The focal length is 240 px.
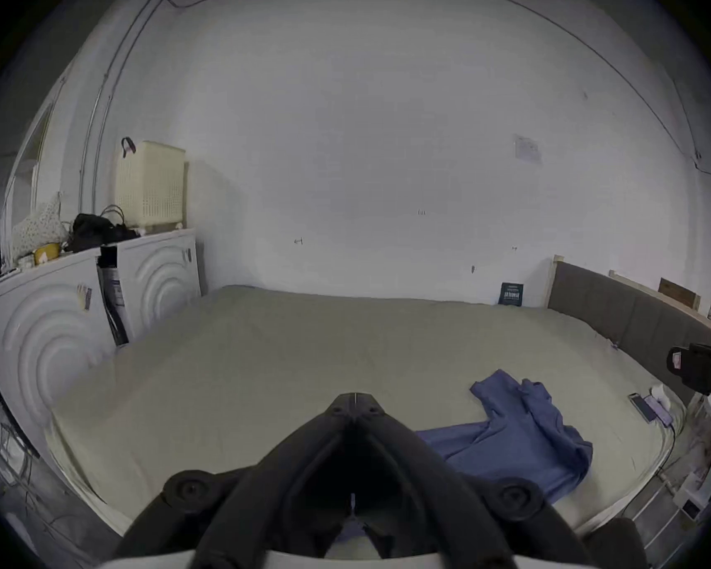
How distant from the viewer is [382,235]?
3.921 ft

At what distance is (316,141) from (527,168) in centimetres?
123.0

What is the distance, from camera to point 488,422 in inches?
15.05

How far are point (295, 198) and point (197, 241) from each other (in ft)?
2.235

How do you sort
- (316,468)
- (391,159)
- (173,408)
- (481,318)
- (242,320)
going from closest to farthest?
(316,468), (173,408), (242,320), (481,318), (391,159)

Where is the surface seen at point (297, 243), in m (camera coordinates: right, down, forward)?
(-0.309, -0.222, 1.221)

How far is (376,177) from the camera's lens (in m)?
1.125

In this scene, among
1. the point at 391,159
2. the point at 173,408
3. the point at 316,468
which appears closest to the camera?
the point at 316,468

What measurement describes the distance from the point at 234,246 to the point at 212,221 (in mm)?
221

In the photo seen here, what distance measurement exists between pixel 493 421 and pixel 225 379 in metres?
0.618

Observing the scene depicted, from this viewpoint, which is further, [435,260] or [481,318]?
[435,260]

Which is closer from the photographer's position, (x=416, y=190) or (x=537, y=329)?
(x=537, y=329)

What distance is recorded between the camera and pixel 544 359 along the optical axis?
0.607 metres

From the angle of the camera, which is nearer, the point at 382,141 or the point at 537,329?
the point at 537,329

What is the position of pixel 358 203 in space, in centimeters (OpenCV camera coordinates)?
(1.6, -41.7, 115.9)

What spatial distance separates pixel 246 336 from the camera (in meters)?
0.700

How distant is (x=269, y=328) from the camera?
0.774m

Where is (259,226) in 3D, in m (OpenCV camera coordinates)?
(-0.525, -0.322, 1.205)

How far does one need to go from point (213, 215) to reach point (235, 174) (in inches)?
10.64

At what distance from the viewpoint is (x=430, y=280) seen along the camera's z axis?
1.241 meters

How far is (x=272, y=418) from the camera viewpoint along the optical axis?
15.60 inches

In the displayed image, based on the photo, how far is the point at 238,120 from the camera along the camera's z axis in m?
1.048

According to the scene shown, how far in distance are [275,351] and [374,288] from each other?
729mm
